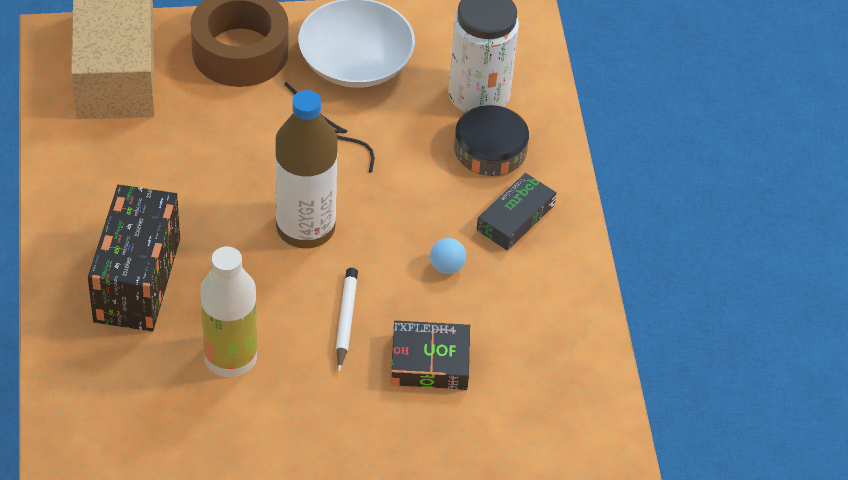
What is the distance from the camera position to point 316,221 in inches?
91.58

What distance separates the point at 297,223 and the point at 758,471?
1.245m

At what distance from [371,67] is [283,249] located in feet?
0.959

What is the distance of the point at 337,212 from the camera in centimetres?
239.4

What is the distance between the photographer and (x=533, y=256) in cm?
236.8

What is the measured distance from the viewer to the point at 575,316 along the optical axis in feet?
7.607

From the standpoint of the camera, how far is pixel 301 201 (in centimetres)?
229.6

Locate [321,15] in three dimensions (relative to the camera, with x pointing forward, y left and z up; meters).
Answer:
(2.544, 0.123, 0.269)

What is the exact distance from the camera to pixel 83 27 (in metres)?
2.447

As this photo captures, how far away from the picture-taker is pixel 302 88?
8.233 feet

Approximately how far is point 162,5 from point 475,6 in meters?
1.579

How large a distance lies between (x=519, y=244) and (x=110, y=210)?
1.496 feet

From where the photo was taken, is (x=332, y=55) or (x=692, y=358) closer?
(x=332, y=55)

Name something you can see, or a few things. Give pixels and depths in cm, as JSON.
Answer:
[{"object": "can", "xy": [491, 140], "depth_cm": 242.6}]

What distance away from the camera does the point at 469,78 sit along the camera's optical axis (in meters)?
2.444

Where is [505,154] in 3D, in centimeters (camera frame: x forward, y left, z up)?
(241.4, -9.3, 9.7)

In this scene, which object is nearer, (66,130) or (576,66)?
(66,130)
